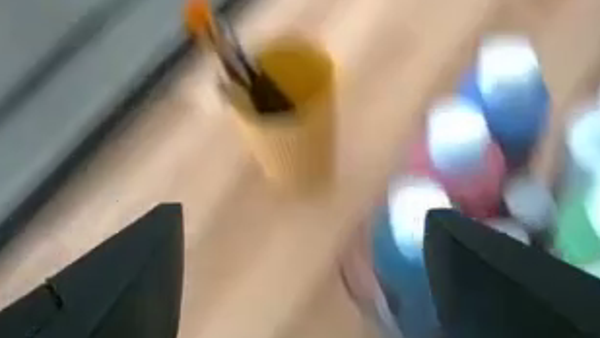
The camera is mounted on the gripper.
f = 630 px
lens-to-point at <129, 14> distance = 1963mm
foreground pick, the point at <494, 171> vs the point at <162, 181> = The point at <494, 171>
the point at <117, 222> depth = 506mm
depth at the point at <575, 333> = 69mm
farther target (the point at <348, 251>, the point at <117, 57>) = The point at <117, 57>
